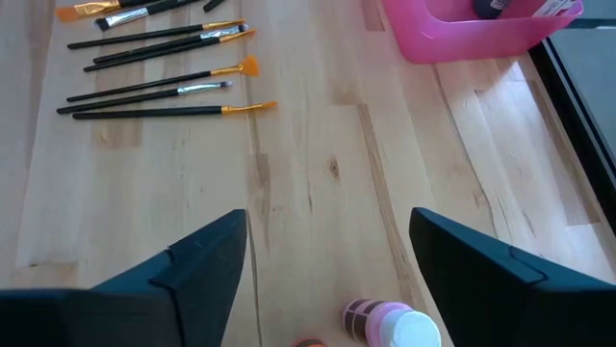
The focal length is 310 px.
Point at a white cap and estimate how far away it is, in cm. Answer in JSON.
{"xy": [409, 329], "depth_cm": 16.2}
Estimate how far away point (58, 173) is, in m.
0.260
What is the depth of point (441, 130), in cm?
32.8
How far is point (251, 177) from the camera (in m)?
0.282
